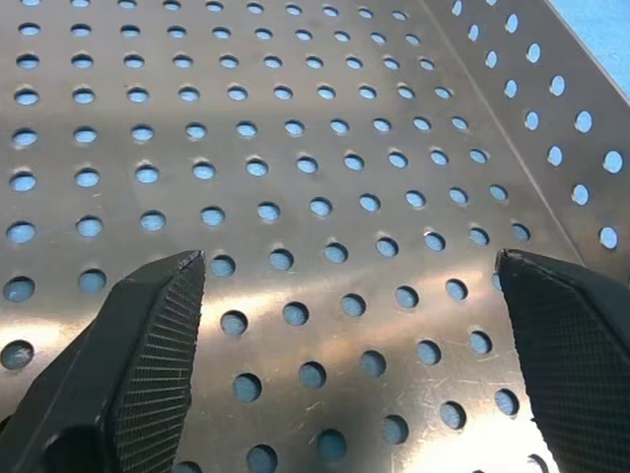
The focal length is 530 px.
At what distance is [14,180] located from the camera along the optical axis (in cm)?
13.6

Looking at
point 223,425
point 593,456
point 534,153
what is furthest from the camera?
point 534,153

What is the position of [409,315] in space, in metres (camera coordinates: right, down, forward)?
(0.025, 0.021, 0.143)

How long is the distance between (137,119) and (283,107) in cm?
4.7

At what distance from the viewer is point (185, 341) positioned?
90 mm

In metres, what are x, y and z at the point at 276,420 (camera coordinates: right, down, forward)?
(-0.008, 0.040, 0.119)

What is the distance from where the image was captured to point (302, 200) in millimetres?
155

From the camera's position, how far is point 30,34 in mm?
166

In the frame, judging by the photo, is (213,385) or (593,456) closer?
(593,456)

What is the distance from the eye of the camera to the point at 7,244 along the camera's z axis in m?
0.12

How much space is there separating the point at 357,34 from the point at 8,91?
0.13m

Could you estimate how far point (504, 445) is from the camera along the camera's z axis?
13.0cm

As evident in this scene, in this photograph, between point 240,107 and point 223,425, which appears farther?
point 240,107

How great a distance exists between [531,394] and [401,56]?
0.15 meters

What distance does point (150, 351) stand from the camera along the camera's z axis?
0.07 metres

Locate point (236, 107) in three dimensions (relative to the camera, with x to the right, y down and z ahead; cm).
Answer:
(-2.5, -4.2, 16.8)

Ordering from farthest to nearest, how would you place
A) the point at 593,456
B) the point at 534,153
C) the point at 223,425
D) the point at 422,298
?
the point at 534,153 > the point at 422,298 > the point at 223,425 > the point at 593,456

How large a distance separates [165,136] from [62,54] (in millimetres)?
46

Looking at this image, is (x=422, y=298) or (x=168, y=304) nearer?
(x=168, y=304)

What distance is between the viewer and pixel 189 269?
94 mm

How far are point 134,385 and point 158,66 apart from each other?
0.433 feet

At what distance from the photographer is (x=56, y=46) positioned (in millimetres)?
163

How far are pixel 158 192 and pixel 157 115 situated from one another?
0.03 metres
